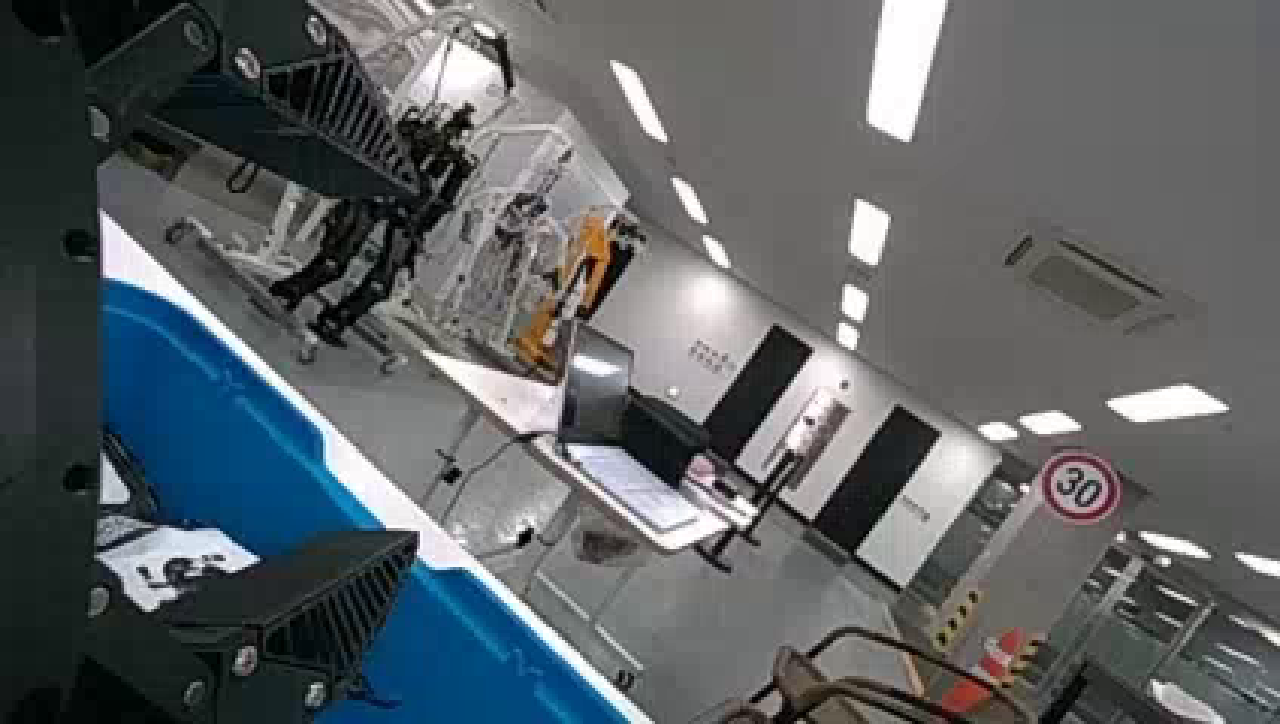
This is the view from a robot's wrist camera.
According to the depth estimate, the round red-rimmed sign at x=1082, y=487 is 4.16 meters from the camera.
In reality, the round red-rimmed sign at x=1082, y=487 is 0.50 meters wide.
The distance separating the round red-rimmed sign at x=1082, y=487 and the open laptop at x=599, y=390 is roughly 4.10 meters.
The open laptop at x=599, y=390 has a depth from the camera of 1.33 meters.
